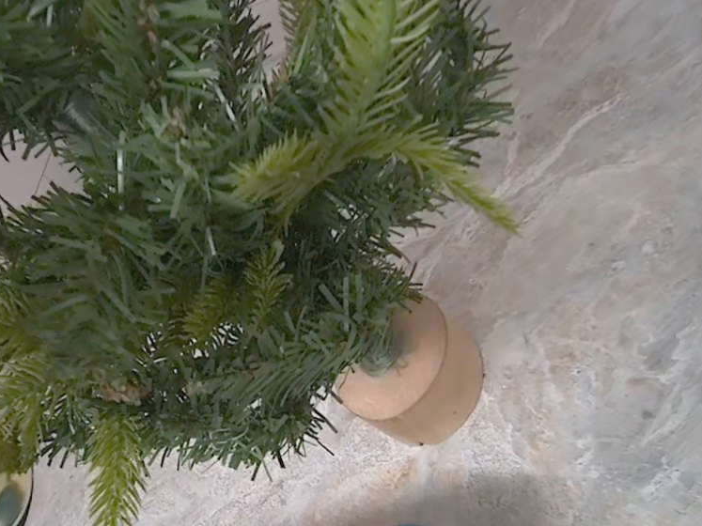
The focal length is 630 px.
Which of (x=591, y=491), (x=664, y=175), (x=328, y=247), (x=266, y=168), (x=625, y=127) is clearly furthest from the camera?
(x=625, y=127)

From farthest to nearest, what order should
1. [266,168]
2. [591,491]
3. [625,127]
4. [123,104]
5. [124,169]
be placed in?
[625,127] → [591,491] → [123,104] → [124,169] → [266,168]

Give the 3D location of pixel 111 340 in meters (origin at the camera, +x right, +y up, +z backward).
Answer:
(-0.061, -0.019, -0.154)

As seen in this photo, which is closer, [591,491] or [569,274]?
[591,491]

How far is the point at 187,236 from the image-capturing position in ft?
0.606

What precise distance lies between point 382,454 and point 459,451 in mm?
55

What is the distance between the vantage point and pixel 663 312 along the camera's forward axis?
343 mm

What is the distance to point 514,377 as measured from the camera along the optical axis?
374mm

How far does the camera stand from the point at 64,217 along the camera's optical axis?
0.176 meters

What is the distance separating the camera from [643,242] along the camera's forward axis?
0.368 metres

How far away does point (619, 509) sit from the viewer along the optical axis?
30.8 cm

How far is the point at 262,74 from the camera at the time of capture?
8.43 inches

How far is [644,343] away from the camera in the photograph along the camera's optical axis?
1.118 ft

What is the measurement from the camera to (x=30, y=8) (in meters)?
0.201

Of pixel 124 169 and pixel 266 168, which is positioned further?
pixel 124 169

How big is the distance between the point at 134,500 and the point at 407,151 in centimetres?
14.7

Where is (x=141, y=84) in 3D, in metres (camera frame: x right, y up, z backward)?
(-0.064, 0.048, -0.197)

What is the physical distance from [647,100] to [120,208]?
1.110 ft

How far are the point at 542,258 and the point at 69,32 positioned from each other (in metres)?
0.294

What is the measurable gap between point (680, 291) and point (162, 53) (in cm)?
28.0

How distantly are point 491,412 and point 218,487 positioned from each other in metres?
0.228

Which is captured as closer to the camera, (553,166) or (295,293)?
(295,293)

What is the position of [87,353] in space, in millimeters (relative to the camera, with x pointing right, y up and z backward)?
(-67, -22, -153)
